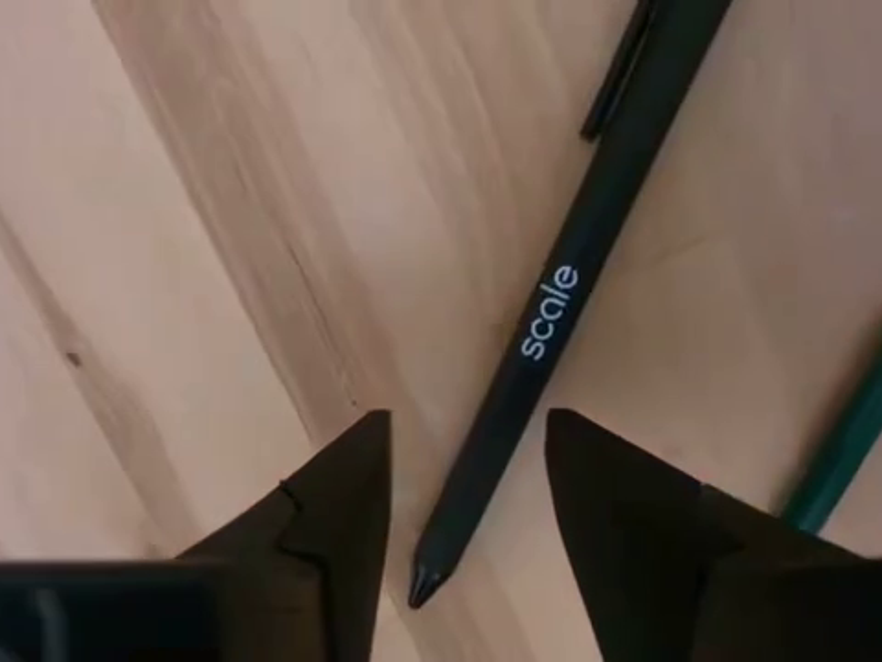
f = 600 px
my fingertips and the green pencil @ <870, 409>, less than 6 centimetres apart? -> No.
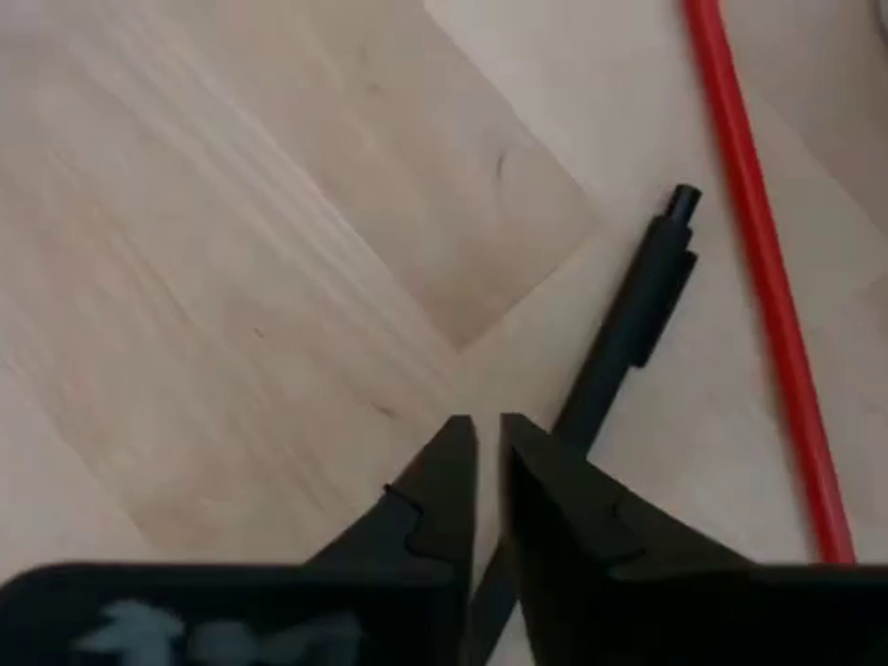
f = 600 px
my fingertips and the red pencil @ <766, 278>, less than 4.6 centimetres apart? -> No.
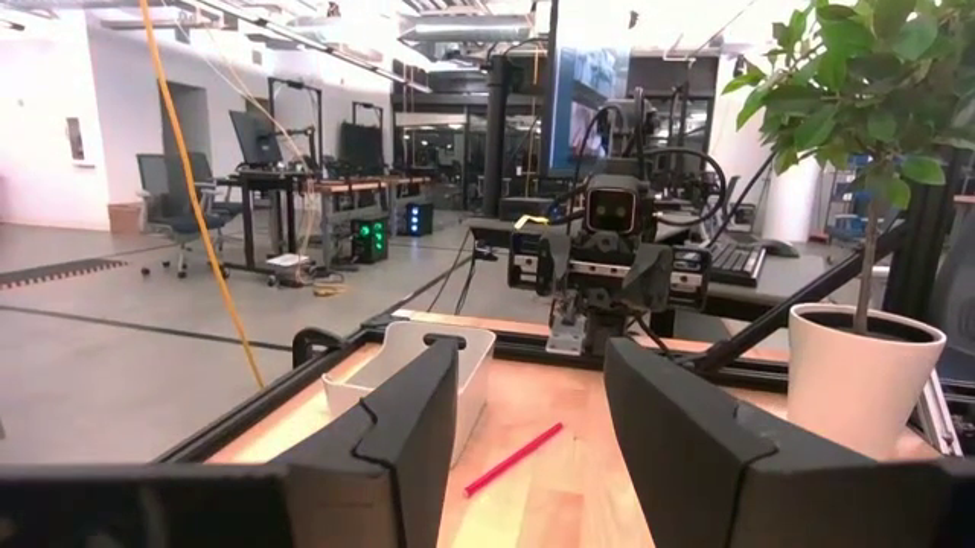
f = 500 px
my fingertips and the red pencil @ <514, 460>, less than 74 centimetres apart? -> Yes.
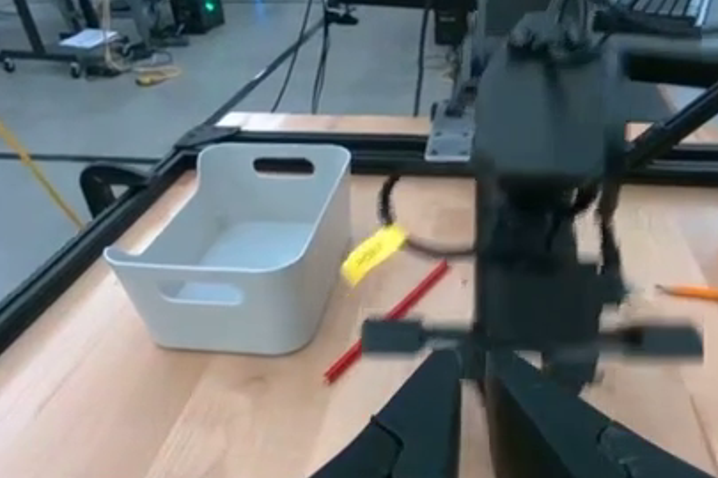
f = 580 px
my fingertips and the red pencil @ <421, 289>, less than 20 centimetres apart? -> No.
